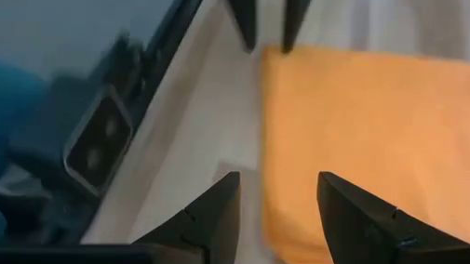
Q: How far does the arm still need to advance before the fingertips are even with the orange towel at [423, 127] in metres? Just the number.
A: 0.111
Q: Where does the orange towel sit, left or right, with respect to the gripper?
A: right
